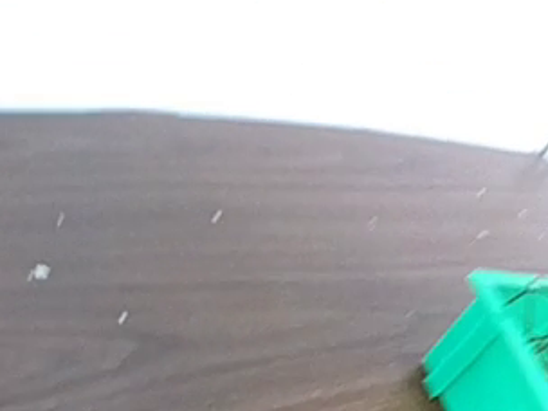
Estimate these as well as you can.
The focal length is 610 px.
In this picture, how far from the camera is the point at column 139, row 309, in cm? 33.5 cm.
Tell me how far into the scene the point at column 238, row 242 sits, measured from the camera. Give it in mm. 414 mm.
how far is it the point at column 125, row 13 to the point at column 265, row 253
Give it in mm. 228 mm.
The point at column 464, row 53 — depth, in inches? 26.6 in.
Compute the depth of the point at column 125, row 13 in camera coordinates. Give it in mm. 469 mm.
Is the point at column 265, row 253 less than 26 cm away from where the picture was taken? Nope.
